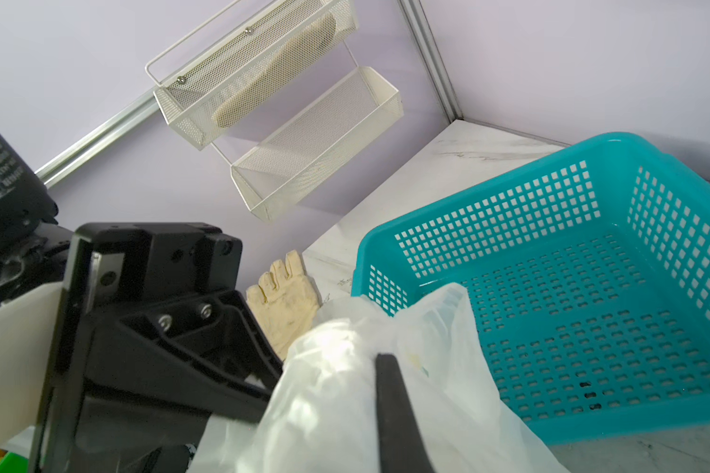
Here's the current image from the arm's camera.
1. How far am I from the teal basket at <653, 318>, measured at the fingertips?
14.0 inches.
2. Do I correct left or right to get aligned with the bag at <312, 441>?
Left.
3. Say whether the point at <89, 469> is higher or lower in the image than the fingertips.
Lower.
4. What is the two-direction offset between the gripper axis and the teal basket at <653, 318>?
Right 10.9 inches, down 6.2 inches.
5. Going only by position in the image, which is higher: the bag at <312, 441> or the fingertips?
The fingertips.
